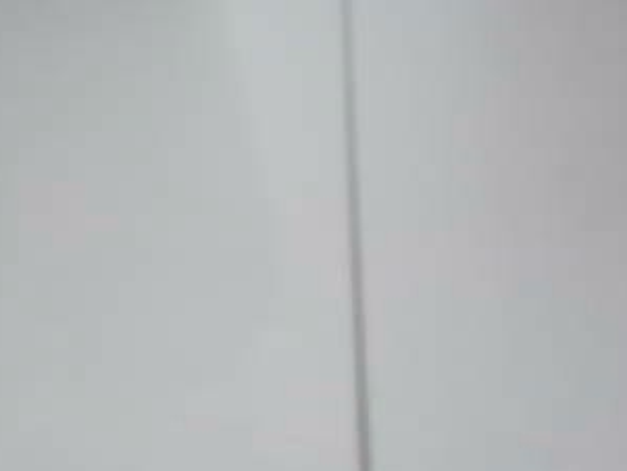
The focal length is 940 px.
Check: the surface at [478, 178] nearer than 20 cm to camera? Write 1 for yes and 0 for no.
0
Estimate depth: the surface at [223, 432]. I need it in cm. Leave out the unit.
25.8
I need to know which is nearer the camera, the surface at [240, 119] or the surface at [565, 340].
surface at [565, 340]
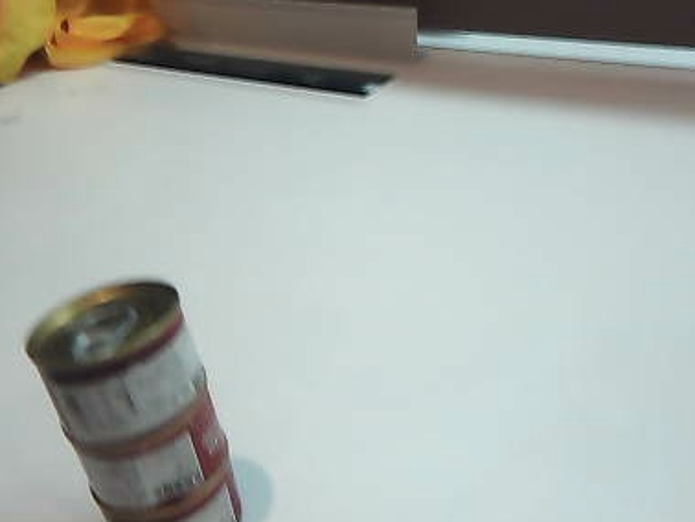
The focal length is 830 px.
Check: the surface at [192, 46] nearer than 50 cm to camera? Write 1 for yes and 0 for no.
0
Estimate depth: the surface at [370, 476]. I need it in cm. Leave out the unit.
36.1
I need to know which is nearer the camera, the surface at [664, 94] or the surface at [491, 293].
surface at [491, 293]
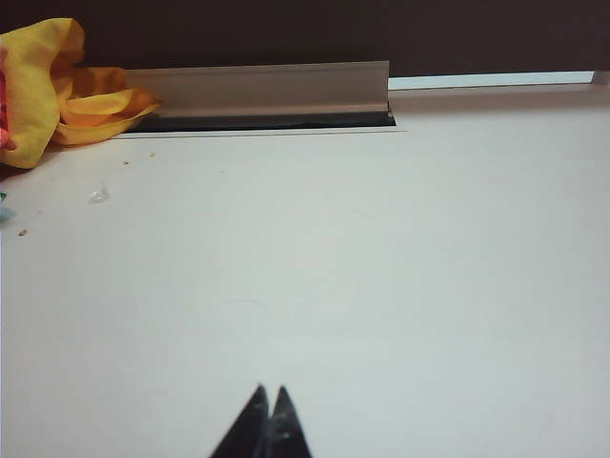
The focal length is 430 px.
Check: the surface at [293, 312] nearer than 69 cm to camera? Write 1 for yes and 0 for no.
1
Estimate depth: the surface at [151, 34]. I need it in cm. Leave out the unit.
58.8
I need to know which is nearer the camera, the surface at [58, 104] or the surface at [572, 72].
surface at [58, 104]
